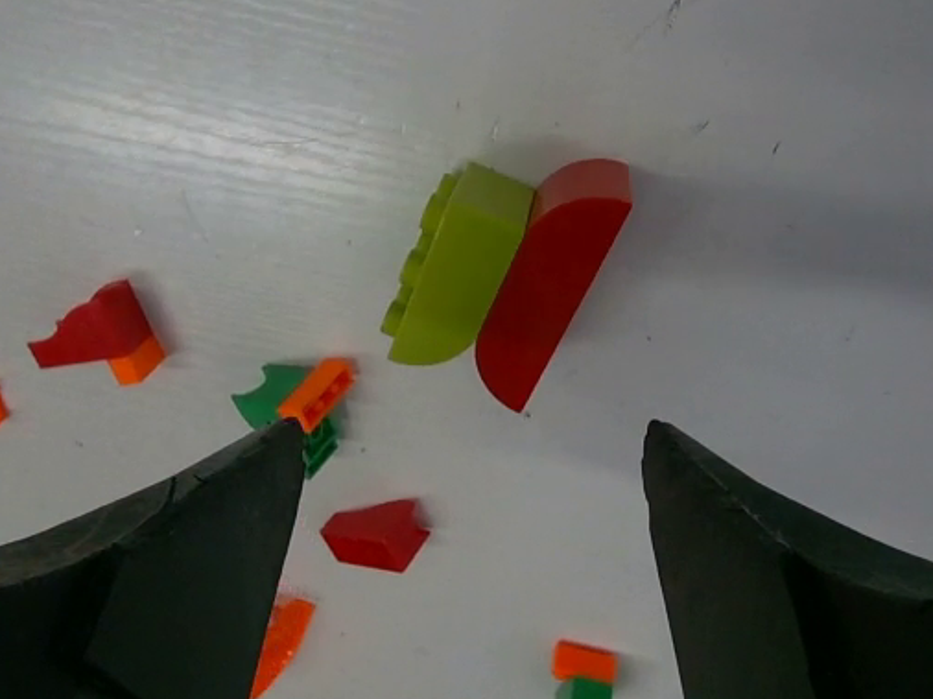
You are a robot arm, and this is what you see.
What's the camera's distance to the red block seen at (x=581, y=207)?
6.4 inches
The red block seen at (x=581, y=207): how long?
2.5 inches
In the real world, how wide is the red block seen at (x=581, y=207)?
0.7 inches
